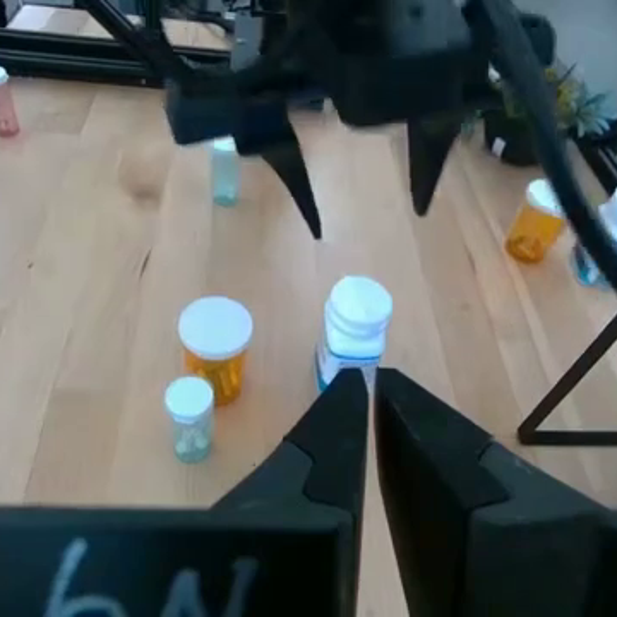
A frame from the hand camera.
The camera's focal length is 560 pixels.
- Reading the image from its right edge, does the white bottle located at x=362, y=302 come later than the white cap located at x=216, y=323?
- no
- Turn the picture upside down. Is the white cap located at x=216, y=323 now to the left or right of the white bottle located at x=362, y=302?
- right
